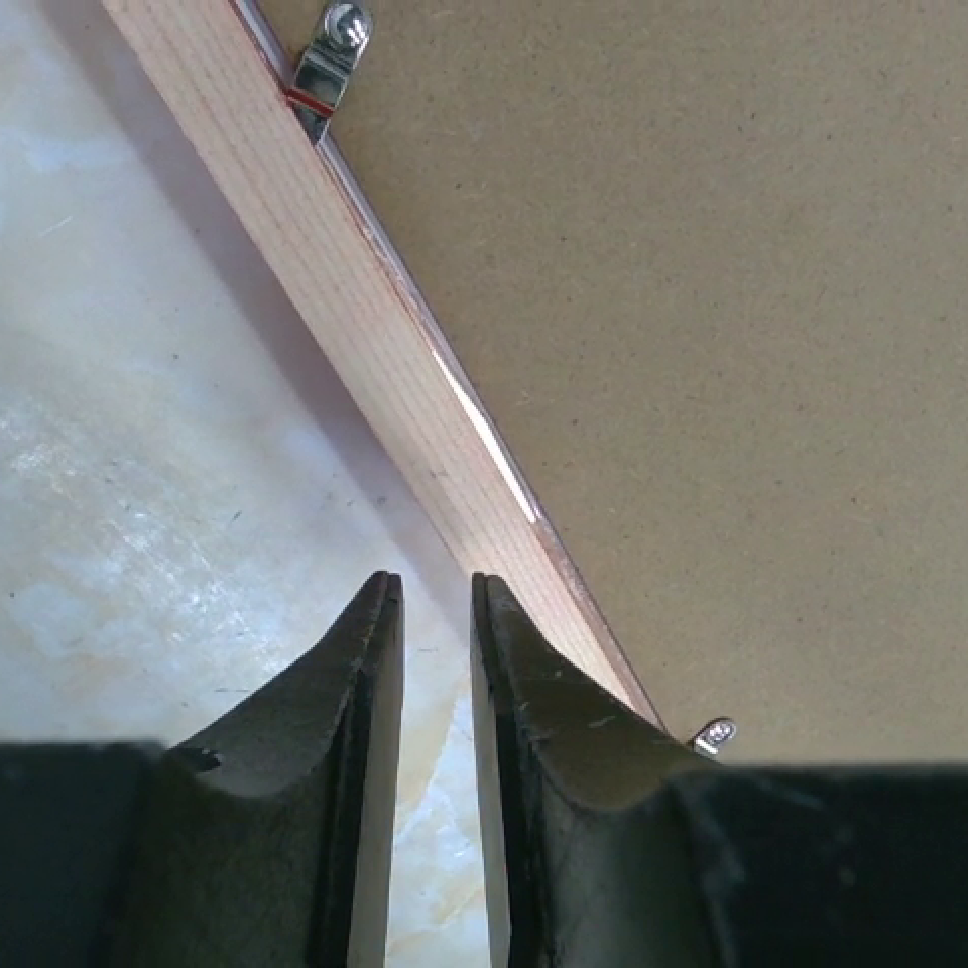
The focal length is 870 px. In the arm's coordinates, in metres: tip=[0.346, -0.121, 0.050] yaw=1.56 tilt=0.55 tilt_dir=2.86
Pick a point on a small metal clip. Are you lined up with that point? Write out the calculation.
Small metal clip: at (329, 59)
Spot straight below the gripper: (409, 523)
Offset right in the picture ≈ -0.014 m
Offset up in the picture ≈ 0.085 m
Picture right, in the arm's axes = (cos(yaw), sin(yaw)) = (cos(1.56), sin(1.56)) = (0.011, 1.000)
Picture up, in the arm's axes = (-sin(yaw), cos(yaw)) = (-1.000, 0.011)
Move = offset right × picture right + offset up × picture up = -0.014 × (0.011, 1.000) + 0.085 × (-1.000, 0.011) = (-0.085, -0.013) m
New position = tip + move = (0.346, -0.121) + (-0.085, -0.013) = (0.261, -0.134) m
Length of the move = √((-0.085)² + (-0.013)²) = 0.086 m
Lined up (within 0.02 m)? 0.086 ≥ 0.02, so no
